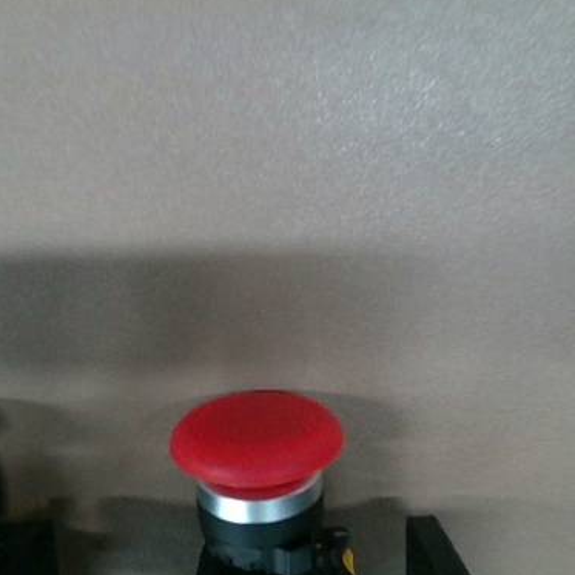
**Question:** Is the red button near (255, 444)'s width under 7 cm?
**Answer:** yes

